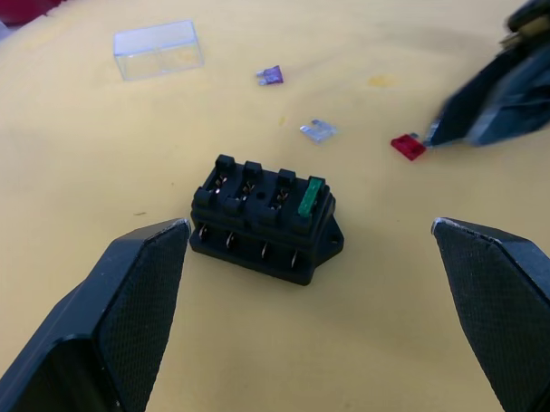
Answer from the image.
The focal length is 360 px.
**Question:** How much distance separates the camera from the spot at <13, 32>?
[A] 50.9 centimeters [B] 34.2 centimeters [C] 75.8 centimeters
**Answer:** B

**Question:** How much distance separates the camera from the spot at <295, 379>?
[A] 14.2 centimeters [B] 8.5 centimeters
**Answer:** A

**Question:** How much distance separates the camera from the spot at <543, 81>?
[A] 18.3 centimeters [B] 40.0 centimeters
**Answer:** A

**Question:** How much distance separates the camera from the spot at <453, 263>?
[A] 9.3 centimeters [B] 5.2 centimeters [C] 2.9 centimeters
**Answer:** A

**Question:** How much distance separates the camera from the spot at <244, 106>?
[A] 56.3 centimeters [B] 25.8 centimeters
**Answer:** B

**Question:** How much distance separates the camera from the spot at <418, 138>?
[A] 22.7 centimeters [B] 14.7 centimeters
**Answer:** A

